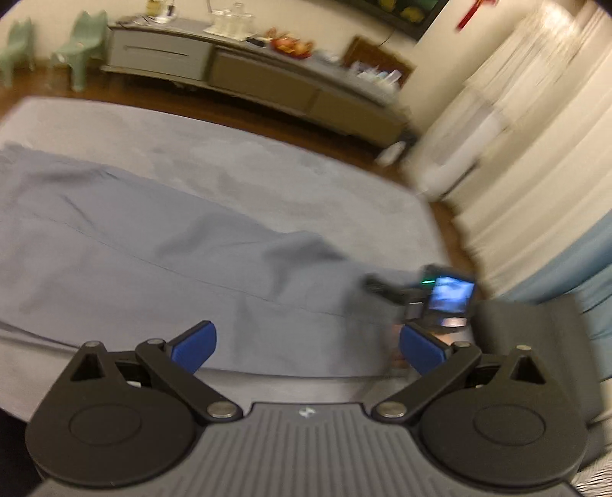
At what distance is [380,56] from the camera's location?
1402 millimetres

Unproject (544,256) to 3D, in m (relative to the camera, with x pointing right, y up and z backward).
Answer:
(1.361, 0.041, -1.238)

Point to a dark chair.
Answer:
(536, 344)

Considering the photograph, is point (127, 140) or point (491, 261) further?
point (491, 261)

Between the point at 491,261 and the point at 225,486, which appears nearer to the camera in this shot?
the point at 225,486

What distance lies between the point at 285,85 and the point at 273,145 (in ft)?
2.884

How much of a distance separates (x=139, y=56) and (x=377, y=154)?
1635 millimetres

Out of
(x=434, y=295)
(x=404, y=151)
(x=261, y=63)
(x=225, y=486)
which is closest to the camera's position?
(x=225, y=486)

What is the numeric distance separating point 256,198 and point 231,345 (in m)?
0.287

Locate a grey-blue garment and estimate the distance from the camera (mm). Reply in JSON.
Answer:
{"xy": [134, 244], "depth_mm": 373}

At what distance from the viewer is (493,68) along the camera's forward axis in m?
1.138

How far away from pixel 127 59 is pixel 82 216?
54.19 inches

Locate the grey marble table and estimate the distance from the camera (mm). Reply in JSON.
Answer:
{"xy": [267, 168], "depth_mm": 594}

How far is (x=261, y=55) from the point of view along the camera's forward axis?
1.144 meters

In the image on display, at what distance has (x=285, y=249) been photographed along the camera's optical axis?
490 mm

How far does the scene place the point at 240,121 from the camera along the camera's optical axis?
1.422 m

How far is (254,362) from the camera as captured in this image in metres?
0.365

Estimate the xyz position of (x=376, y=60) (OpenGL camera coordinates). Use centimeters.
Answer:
(42.6, 127.1, -142.6)

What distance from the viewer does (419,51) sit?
138.2 cm

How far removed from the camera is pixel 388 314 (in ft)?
1.693
